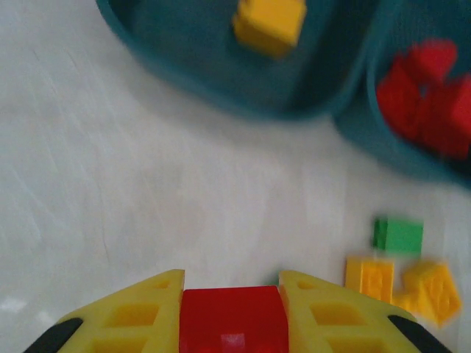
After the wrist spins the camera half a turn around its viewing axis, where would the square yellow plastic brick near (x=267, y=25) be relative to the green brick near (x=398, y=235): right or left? Right
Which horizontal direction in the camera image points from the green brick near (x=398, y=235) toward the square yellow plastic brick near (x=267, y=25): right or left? Left
